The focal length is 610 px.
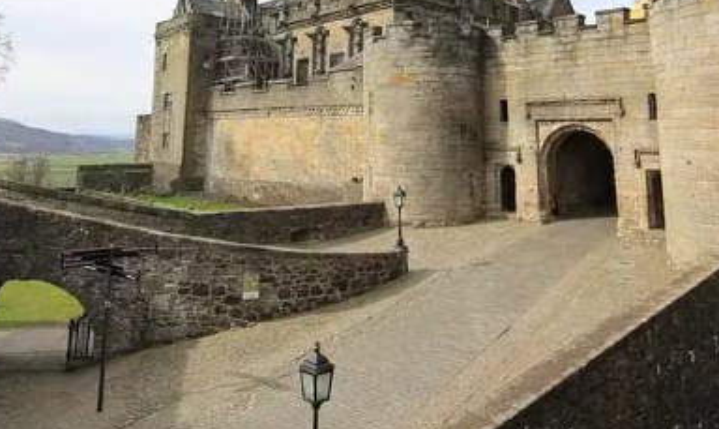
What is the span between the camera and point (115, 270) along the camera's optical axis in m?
14.9

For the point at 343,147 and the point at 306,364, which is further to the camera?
the point at 343,147

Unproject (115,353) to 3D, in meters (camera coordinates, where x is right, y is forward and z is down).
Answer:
(-5.49, 15.53, 3.21)

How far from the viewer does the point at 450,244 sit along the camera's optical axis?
1805 centimetres

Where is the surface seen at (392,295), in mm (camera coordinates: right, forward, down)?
(888, 14596, 1904)

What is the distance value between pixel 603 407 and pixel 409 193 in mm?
13039

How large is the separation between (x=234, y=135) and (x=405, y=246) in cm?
2027

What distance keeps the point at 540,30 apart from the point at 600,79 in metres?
2.79

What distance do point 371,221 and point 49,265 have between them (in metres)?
9.30

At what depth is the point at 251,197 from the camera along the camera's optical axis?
3302 centimetres

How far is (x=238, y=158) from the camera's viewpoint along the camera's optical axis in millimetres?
34492

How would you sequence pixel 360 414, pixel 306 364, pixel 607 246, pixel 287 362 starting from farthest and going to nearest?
1. pixel 607 246
2. pixel 287 362
3. pixel 360 414
4. pixel 306 364

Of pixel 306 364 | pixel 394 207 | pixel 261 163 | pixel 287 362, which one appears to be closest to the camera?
pixel 306 364

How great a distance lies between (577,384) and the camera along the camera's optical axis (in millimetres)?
7737

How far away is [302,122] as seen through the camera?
29496 millimetres

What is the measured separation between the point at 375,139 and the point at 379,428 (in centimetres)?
1374

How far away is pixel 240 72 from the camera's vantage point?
1546 inches

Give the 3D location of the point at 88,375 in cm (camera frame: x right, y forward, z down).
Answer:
(-582, 1497, 357)

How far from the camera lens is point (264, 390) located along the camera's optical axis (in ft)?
37.5

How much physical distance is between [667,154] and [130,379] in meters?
12.2

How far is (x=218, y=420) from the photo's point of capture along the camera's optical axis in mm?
10688

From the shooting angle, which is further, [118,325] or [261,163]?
[261,163]

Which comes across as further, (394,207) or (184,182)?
(184,182)
